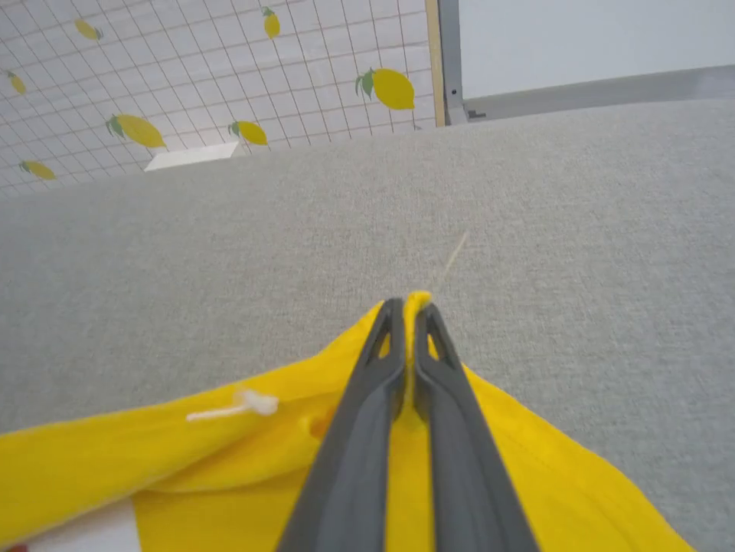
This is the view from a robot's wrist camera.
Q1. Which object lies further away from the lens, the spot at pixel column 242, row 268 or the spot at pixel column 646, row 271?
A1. The spot at pixel column 242, row 268

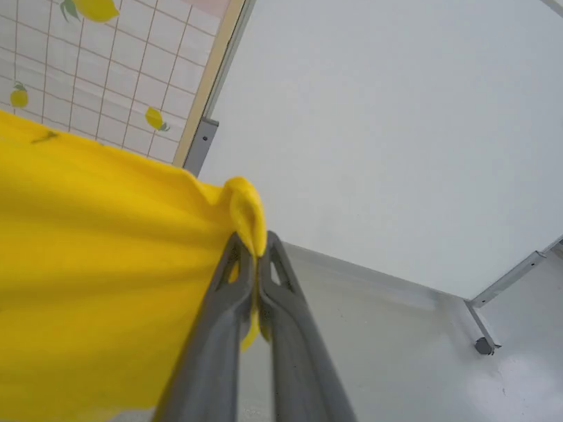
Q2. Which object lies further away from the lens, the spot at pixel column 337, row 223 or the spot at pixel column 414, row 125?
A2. The spot at pixel column 337, row 223

